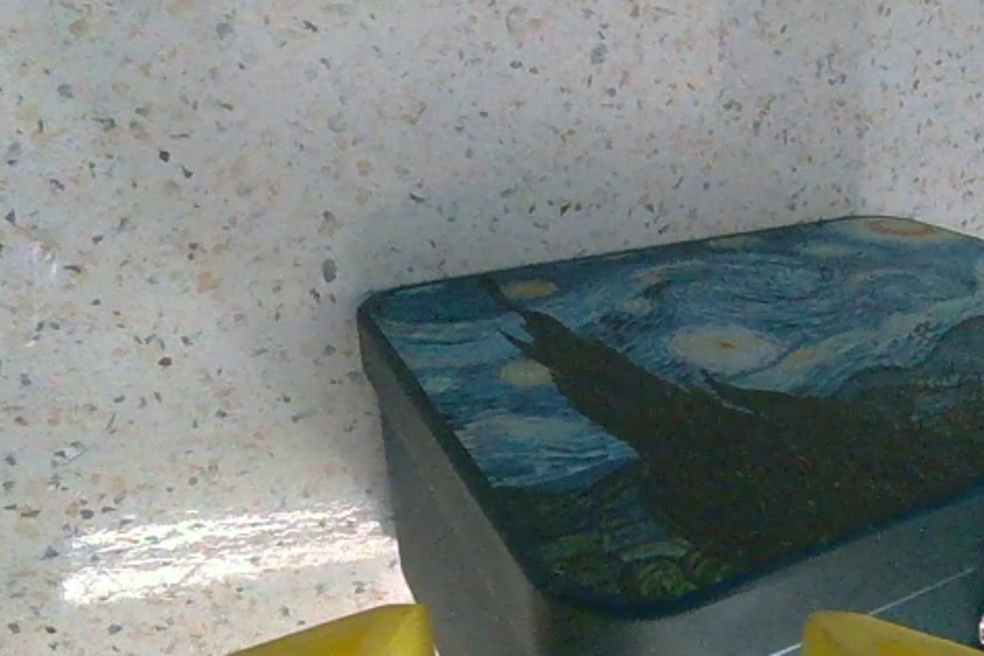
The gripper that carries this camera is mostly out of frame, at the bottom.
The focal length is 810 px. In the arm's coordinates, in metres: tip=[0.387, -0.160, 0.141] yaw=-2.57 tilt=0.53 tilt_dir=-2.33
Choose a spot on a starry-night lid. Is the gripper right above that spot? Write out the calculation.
Starry-night lid: pixel (769, 399)
Where the gripper would land: (593, 626)
Offset right in the image ≈ 0.050 m
Offset up in the image ≈ 0.009 m
Image right, in the arm's axes = (cos(yaw), sin(yaw)) = (cos(-2.57), sin(-2.57)) = (-0.841, -0.541)
Image up, in the arm's axes = (-sin(yaw), cos(yaw)) = (0.541, -0.841)
Move = offset right × image right + offset up × image up = 0.050 × (-0.841, -0.541) + 0.009 × (0.541, -0.841) = (-0.037, -0.035) m
Goal = tip + move = (0.387, -0.160) + (-0.037, -0.035) = (0.350, -0.195) m
Distance to move = √((-0.037)² + (-0.035)²) = 0.051 m
Lined up (within 0.02 m)? 0.051 ≥ 0.02, so no
